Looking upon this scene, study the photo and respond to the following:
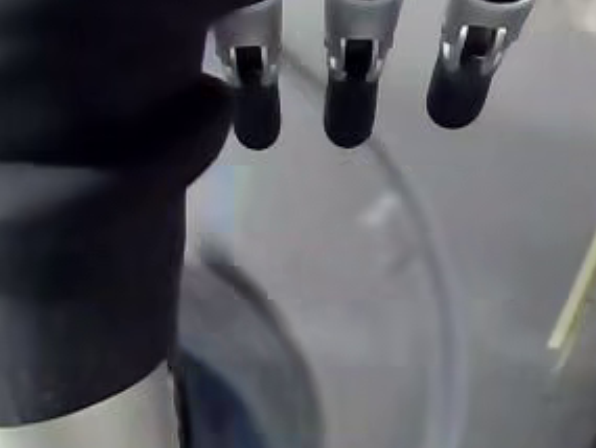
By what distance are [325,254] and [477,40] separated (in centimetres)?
11.4

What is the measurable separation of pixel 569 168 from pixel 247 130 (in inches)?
9.25

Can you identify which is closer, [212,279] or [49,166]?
[49,166]

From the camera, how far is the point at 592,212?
14.66 inches

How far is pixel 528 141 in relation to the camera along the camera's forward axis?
0.31m

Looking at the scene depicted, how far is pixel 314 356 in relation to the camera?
9.83 inches

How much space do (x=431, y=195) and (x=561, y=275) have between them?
139mm

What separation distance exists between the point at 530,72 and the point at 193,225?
0.19m

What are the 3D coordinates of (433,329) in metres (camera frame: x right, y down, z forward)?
(0.063, 0.049, 0.292)

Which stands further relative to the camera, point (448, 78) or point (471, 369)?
point (471, 369)

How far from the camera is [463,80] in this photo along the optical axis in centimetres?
15.7

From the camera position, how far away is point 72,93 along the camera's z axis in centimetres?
5.1

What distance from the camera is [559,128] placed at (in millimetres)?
329

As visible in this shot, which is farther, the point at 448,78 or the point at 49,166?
the point at 448,78

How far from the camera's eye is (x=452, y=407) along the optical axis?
0.32 meters

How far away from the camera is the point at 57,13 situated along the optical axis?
48 mm

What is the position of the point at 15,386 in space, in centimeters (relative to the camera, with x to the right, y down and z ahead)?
(-2.7, 1.5, 5.9)

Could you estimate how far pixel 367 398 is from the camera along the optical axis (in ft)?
0.90

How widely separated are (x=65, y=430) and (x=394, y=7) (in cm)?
11.6

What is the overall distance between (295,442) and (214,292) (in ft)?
0.28

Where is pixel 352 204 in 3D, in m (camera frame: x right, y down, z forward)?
(0.021, -0.007, 0.242)

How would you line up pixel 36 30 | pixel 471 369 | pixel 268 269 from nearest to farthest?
pixel 36 30
pixel 268 269
pixel 471 369

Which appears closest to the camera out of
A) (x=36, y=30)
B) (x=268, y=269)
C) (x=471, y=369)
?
(x=36, y=30)
